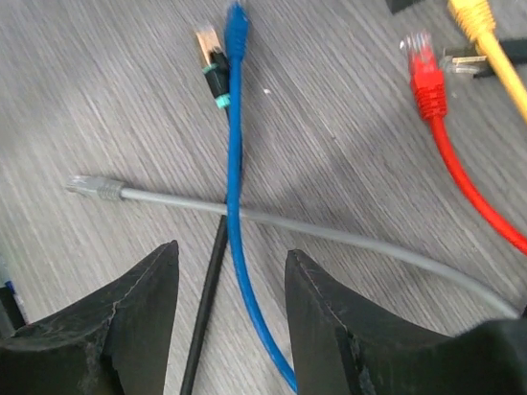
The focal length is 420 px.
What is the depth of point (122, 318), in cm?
8.2
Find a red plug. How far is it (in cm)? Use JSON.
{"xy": [425, 72], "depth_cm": 19.7}
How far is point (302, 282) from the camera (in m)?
0.106
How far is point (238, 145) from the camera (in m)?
0.216
